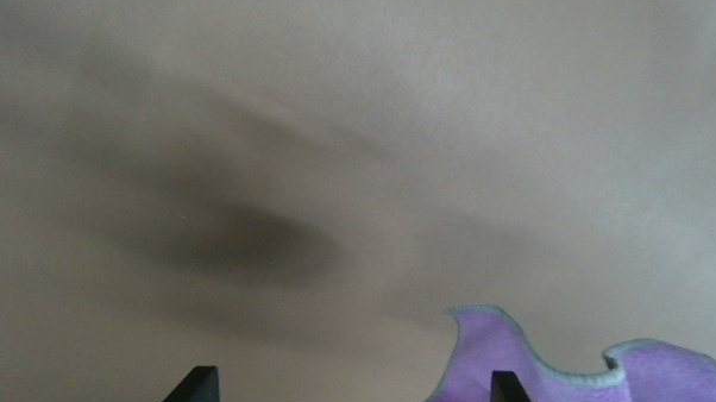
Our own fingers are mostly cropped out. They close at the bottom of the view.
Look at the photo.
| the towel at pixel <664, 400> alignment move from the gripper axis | 129mm to the right / 16mm down |
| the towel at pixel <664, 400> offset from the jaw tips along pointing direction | 29mm |
